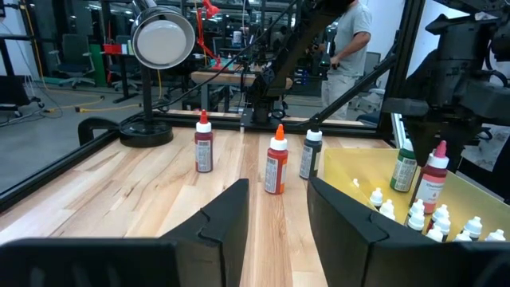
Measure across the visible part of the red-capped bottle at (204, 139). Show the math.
Actual size ≈ 12.2 cm
Opposite edges: (204, 109), (204, 172)
Size in the image = 172 - 109 = 63 px
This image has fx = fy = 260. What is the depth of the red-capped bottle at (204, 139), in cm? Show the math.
Depth = focal length * actual size / size in the image = 260 * 12.2 / 63 = 50.3 cm
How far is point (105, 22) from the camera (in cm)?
366.1
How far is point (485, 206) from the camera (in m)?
0.359
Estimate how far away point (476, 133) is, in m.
0.377
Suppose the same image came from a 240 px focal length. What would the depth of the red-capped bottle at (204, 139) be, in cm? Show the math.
Depth = focal length * actual size / size in the image = 240 * 12.2 / 63 = 46.5 cm
